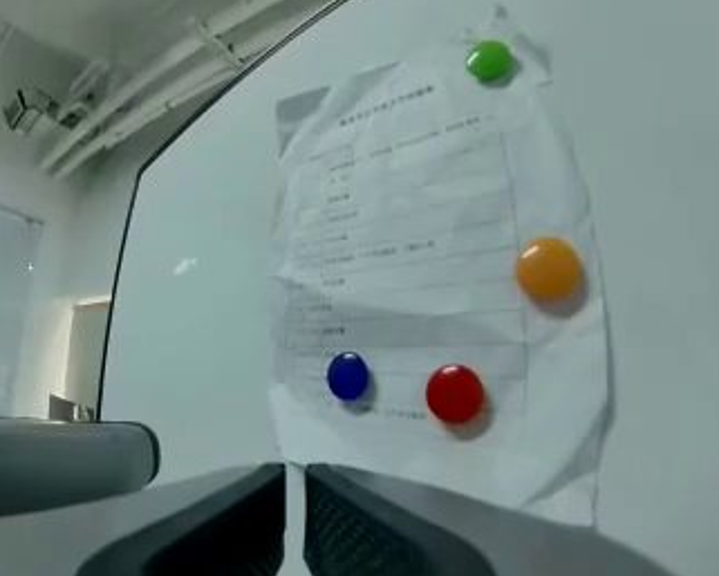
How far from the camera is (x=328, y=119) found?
0.266 metres

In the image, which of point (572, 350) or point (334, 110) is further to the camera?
point (334, 110)

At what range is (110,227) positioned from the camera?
6.527ft

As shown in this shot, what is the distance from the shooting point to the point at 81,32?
1.690m

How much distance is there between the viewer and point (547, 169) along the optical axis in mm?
170

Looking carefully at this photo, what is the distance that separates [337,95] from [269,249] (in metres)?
0.142

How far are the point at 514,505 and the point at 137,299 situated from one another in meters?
0.516

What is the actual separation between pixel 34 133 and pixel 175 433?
3237 millimetres

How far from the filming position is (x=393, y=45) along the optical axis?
0.255 m

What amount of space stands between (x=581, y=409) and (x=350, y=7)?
0.397 meters

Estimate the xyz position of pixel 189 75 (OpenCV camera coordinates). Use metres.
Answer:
(-0.872, -1.176, 1.512)

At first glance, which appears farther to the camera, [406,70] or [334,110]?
[334,110]

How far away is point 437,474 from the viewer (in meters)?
0.163

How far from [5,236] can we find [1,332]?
77.0cm

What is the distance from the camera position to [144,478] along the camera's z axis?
3.44 inches

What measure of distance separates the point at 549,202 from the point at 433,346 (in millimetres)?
96

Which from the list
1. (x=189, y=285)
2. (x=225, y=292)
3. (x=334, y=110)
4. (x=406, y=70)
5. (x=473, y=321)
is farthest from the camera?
(x=189, y=285)

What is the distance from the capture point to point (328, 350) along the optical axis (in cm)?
22.0

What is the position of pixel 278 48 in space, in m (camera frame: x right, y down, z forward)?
(-0.090, -0.303, 0.368)

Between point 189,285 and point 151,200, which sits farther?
point 151,200

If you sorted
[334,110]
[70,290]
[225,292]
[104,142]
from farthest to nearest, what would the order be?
[70,290]
[104,142]
[225,292]
[334,110]

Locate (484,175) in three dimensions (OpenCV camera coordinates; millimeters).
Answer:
(73, -63, 189)

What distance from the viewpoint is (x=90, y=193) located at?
7.571 feet
